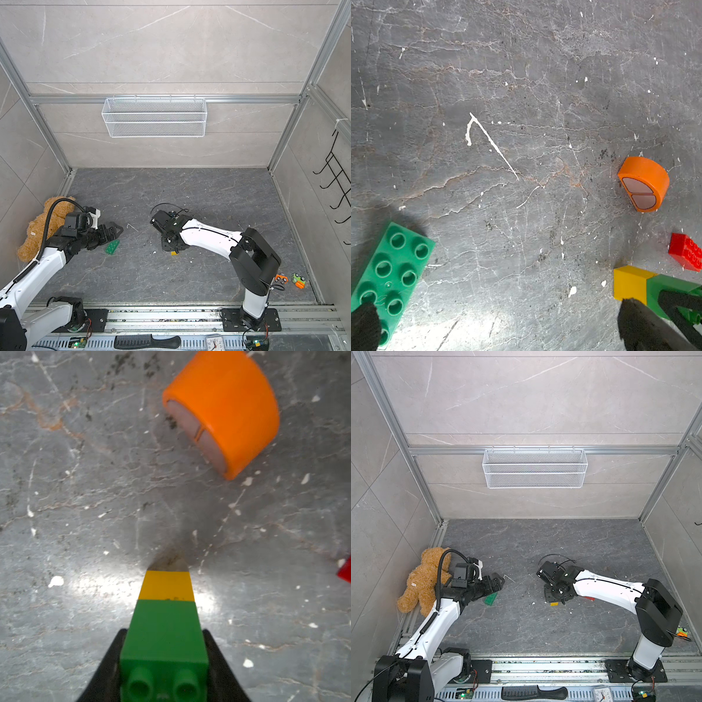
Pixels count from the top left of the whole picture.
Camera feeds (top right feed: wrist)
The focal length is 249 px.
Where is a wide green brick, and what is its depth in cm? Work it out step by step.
Position in the image: (390, 279)
Endpoints: (363, 272), (411, 296)
Size in the image = √((411 − 363)² + (296 − 272)²) = 54 px
True size ≈ 3.2 cm
Depth = focal length × true size ÷ size in the image = 249 × 3.2 ÷ 54 = 14.8 cm
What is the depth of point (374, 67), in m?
0.165
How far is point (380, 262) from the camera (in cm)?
14.2
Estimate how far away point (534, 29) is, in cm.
24.2
